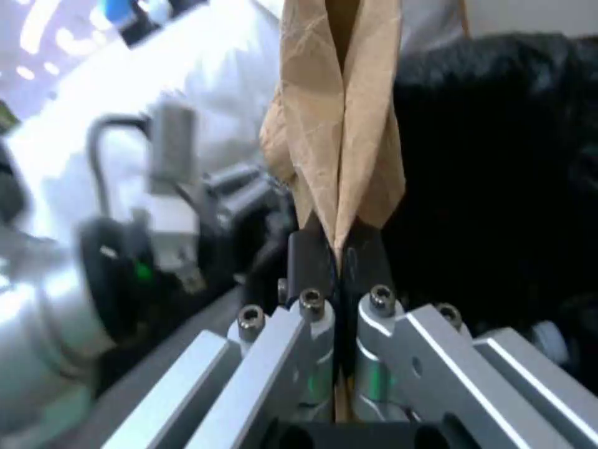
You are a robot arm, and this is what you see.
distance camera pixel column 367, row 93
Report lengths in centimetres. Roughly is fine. 12cm
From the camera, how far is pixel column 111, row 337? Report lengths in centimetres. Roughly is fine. 20cm
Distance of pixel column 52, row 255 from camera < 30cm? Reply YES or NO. YES
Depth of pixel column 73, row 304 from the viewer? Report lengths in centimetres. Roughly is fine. 19cm
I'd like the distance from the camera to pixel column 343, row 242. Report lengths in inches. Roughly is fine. 4in
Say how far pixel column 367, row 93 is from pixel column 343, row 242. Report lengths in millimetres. 45mm
